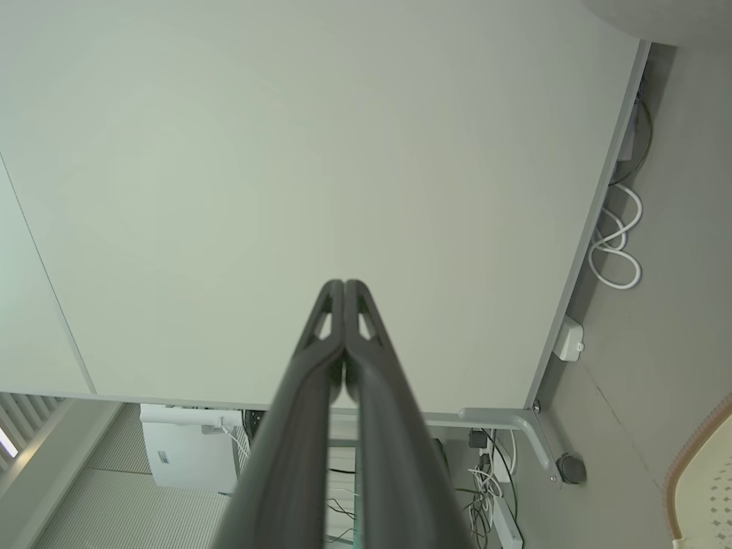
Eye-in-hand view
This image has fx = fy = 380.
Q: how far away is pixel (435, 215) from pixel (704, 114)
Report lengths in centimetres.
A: About 43.4 centimetres apart.
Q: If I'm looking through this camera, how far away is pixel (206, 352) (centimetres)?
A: Pixel (206, 352) sits about 89.4 centimetres away.
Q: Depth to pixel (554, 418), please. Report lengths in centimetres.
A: Roughly 98.6 centimetres from the viewpoint.
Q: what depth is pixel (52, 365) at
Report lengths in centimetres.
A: It's roughly 91.5 centimetres from the lens.
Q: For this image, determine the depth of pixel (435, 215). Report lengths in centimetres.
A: It's 72.5 centimetres away.
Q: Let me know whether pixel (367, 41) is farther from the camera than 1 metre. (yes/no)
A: no
